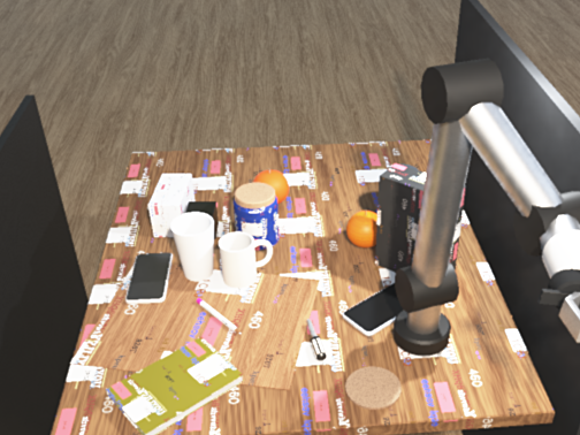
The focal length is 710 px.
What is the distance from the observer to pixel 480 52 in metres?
1.521

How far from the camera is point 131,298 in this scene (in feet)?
4.345

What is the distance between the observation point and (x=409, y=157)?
5.798ft

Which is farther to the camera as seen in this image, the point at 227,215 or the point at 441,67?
the point at 227,215

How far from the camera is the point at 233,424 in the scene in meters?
1.077

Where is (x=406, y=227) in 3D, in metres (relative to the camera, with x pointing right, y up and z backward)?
(0.217, -0.018, -1.303)

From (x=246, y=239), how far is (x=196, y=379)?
0.316 m

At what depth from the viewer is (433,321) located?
1.163 metres

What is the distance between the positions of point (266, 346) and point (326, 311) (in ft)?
0.460

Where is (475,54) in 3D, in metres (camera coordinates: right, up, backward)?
(0.410, 0.360, -1.556)

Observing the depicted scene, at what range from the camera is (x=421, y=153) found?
1780 millimetres

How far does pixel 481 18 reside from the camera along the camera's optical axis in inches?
59.15

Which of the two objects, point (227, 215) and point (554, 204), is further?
point (227, 215)

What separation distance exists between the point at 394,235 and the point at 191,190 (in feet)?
1.590

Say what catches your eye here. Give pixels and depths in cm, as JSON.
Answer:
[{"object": "box", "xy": [169, 201], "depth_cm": 147.0}, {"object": "screwdriver", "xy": [317, 343], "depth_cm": 118.9}, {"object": "mug", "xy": [243, 261], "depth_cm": 131.9}, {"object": "jar", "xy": [257, 213], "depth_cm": 139.7}]

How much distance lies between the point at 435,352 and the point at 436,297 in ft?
0.372

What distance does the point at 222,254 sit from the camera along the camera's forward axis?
1.322 m
